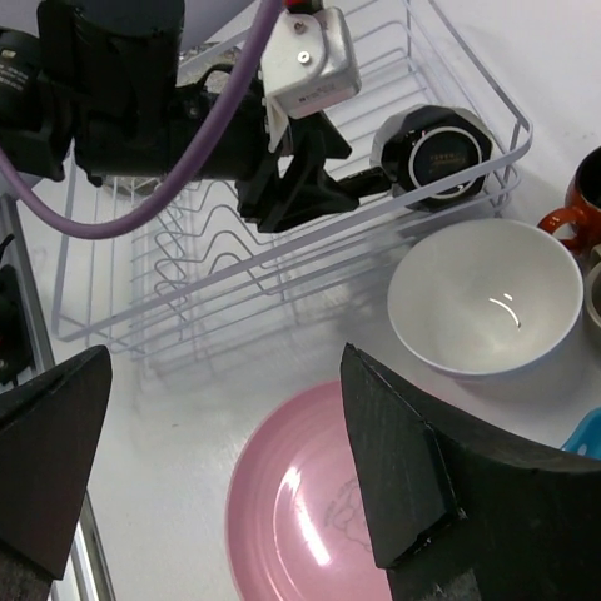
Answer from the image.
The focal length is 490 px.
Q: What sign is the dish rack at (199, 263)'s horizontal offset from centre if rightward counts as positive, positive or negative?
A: negative
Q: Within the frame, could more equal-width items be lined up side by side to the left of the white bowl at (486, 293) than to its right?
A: yes
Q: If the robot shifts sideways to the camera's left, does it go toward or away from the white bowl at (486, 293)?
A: away from
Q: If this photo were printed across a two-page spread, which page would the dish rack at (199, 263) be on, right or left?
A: left
